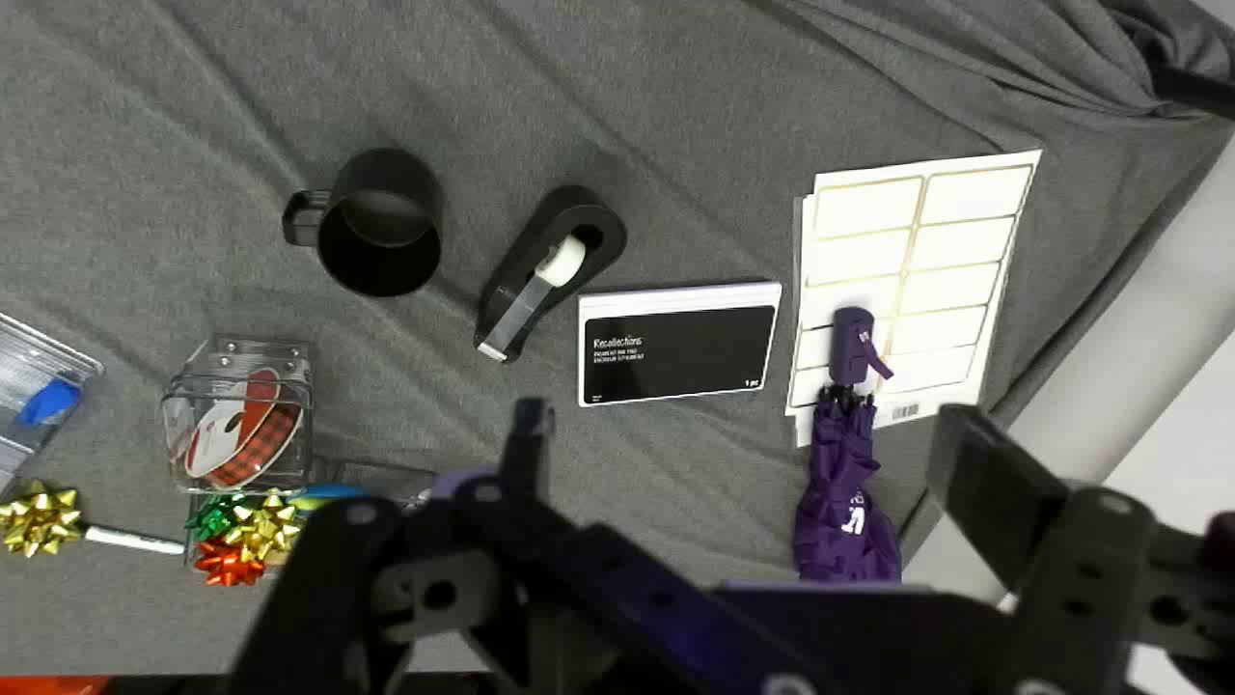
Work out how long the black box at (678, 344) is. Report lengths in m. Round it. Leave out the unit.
0.20

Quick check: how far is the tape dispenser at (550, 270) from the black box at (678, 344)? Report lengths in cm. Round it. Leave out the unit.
17

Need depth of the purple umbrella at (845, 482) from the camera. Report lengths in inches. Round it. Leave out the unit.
32

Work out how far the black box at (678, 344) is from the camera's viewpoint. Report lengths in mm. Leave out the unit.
700

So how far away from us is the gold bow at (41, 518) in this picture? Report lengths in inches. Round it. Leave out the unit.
26

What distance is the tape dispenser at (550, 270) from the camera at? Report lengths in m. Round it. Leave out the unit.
0.59

